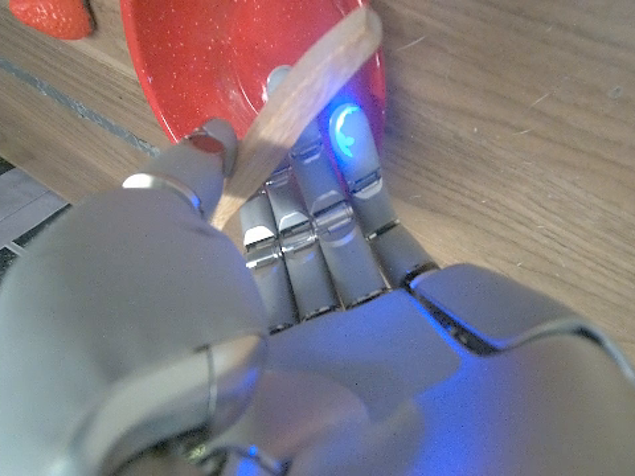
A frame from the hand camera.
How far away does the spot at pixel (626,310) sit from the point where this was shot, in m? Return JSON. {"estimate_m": 0.190}
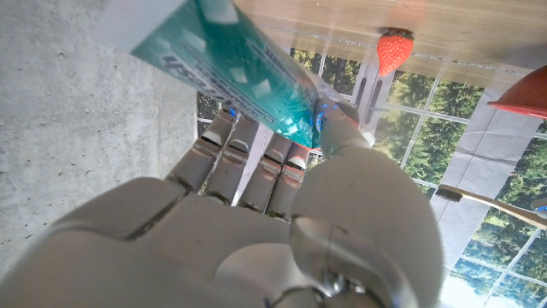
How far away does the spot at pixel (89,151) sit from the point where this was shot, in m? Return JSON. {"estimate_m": 0.503}
